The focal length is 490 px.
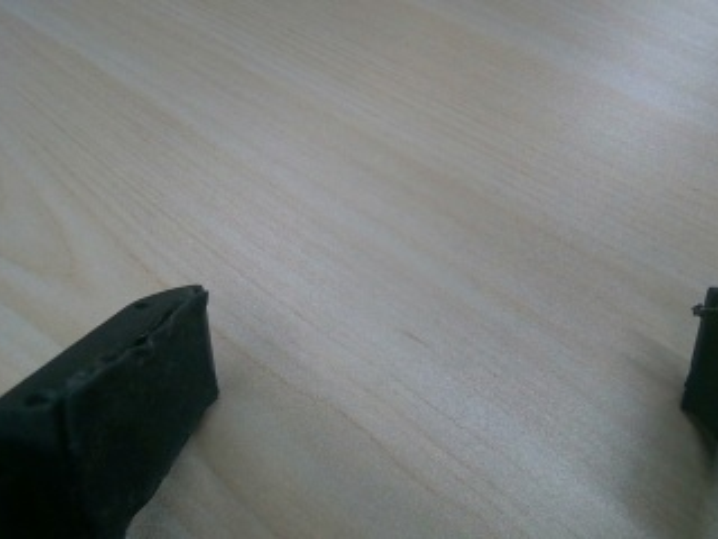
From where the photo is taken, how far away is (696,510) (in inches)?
3.19

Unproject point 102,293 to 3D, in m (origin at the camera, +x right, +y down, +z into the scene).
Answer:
(-0.056, 0.005, 0.112)

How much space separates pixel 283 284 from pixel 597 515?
0.251ft

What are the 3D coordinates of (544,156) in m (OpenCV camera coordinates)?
(0.048, -0.030, 0.123)

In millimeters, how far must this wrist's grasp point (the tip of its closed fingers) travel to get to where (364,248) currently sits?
22

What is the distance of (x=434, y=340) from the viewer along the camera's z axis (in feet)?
0.330

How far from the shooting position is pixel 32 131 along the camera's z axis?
0.139 meters

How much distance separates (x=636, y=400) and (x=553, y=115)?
79 millimetres

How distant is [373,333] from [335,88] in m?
0.076

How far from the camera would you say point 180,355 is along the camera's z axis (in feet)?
0.253

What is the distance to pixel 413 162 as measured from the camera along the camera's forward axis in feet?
0.409

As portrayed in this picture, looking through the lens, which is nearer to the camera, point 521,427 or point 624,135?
point 521,427

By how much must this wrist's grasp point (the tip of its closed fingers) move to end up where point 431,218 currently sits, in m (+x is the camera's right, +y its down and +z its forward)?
(-0.001, -0.021, 0.005)

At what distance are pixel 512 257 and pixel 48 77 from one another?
14.2 centimetres

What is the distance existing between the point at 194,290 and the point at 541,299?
0.230ft

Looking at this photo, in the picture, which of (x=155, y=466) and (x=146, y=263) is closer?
(x=155, y=466)

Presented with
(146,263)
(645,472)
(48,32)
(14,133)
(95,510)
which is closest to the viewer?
(95,510)

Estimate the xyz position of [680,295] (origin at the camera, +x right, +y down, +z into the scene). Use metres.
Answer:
(0.071, 0.006, 0.101)

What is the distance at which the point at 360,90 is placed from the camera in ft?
0.456

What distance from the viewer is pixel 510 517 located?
0.273ft

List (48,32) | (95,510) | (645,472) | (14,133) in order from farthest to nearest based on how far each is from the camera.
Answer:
(48,32) > (14,133) > (645,472) > (95,510)

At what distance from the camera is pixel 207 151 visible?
0.131 m

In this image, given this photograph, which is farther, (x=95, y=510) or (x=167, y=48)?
(x=167, y=48)

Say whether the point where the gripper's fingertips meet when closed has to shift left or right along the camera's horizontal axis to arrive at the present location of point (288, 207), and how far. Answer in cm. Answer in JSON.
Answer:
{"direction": "left", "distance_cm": 3.6}

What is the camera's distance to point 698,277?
10.3 cm

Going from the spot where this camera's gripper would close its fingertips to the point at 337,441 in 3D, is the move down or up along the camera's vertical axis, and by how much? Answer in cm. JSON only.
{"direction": "down", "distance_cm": 2.4}

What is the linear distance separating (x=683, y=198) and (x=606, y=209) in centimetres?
2.0
